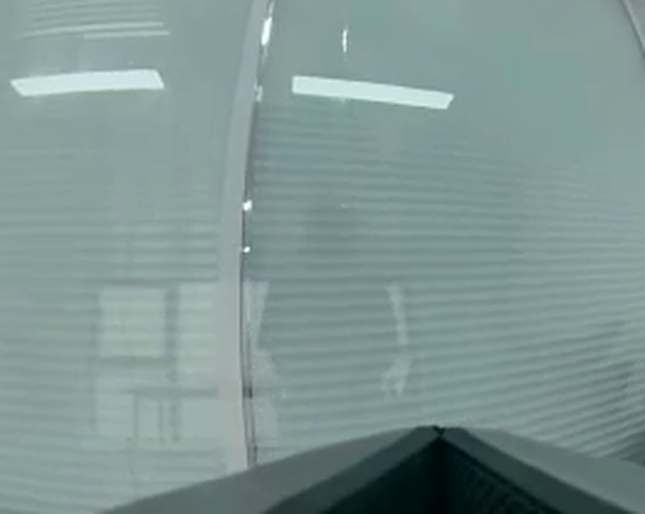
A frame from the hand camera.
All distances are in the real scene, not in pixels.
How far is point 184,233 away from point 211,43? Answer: roughly 34.8 cm
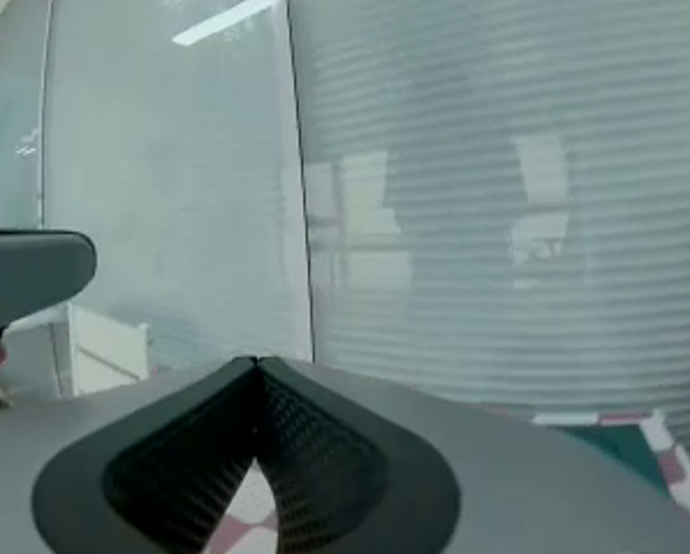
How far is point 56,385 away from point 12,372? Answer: roughly 60.3 cm
